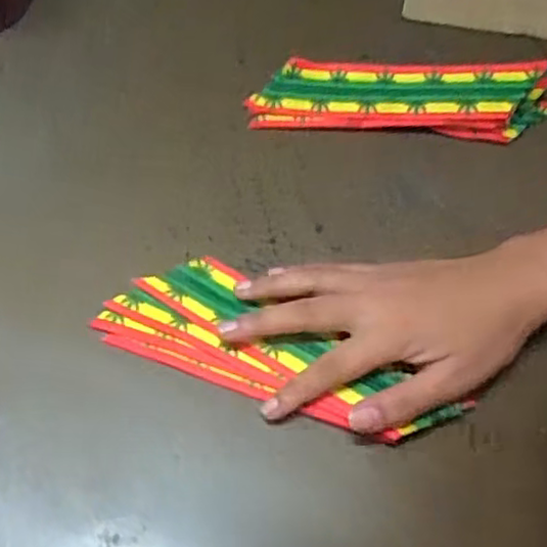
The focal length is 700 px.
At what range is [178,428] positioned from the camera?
0.389 m

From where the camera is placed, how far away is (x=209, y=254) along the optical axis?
0.448m

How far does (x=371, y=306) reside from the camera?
1.297ft

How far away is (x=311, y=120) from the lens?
50.8 cm

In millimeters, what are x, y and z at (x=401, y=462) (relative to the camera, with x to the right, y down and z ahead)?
(67, 102, 396)

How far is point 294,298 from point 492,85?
0.738ft

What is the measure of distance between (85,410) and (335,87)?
0.951ft

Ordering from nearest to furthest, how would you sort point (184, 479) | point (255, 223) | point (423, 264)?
point (184, 479), point (423, 264), point (255, 223)

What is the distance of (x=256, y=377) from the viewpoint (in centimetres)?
40.2

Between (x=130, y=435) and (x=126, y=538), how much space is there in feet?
0.175

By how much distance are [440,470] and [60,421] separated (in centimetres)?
20.9

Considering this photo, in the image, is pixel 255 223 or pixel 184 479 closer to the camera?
pixel 184 479

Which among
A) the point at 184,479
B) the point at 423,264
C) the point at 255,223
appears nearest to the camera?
the point at 184,479

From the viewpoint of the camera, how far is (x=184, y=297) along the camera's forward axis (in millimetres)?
418

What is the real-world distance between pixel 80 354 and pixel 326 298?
0.485ft

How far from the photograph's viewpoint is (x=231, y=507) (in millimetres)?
376

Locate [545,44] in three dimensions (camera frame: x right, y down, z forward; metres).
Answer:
(0.204, -0.175, 0.560)

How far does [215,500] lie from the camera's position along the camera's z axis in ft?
1.232

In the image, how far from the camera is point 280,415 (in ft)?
1.259

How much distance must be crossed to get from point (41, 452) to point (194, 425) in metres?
0.085

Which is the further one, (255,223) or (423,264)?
(255,223)

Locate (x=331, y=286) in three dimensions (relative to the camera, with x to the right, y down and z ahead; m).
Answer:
(0.031, 0.007, 0.405)
